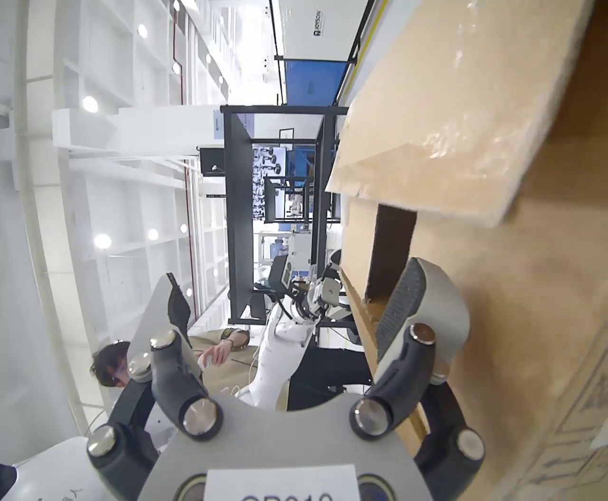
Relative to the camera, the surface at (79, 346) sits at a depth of 2.97 metres.
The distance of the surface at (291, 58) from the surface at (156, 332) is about 3.50 metres.
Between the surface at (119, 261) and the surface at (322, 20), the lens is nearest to the surface at (322, 20).
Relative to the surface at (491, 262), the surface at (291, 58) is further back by 2.60 metres.
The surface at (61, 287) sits 2.97 metres from the camera.
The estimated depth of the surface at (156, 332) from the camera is 0.08 metres.
